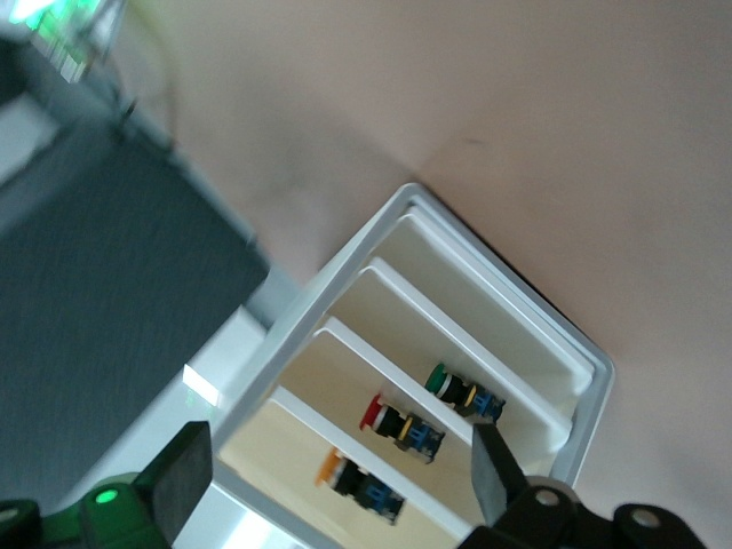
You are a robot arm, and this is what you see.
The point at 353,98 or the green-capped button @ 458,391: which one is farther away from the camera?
The green-capped button @ 458,391, I'd say.
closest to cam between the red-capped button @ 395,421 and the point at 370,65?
The point at 370,65 is nearer the lens.
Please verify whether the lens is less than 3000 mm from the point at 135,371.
Yep
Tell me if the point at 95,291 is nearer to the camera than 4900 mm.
Yep
